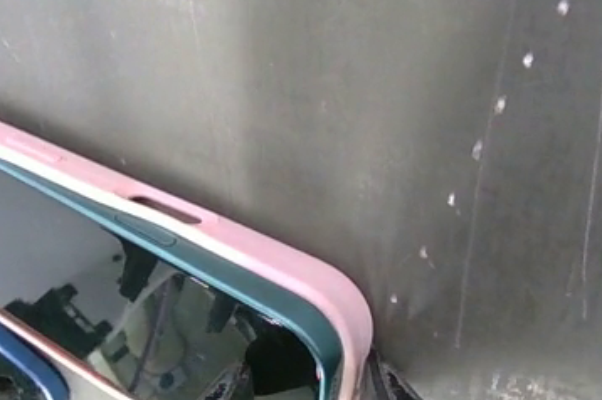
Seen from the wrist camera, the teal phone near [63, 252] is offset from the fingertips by 2.6in left.
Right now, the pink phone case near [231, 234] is 1.4in from the gripper tips.
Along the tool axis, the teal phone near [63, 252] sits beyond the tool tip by 1.5in.
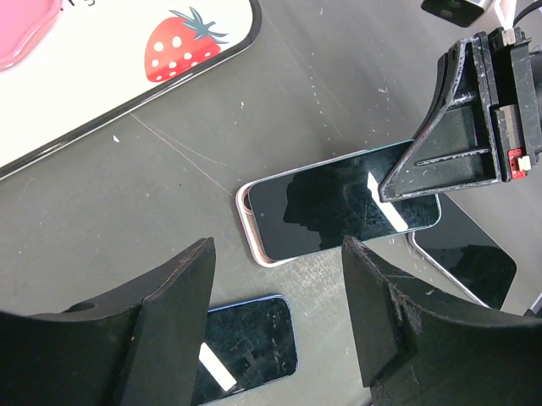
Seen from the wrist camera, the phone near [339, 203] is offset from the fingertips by 1.9in right.
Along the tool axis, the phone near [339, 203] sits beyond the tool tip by 3.6in.
